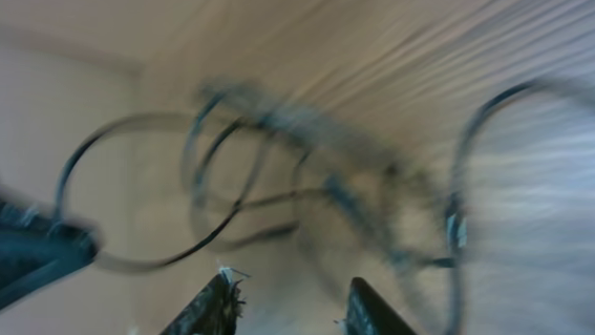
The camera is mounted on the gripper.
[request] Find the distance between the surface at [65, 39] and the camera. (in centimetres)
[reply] approx. 78.9 cm
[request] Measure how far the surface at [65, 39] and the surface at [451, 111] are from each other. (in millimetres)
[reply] approx. 878 mm
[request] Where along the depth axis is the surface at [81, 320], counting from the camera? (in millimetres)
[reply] approx. 802 mm
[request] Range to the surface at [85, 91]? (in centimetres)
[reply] approx. 88.1 cm
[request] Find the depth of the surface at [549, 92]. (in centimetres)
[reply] approx. 23.1 cm
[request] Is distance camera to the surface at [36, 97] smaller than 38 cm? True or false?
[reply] false
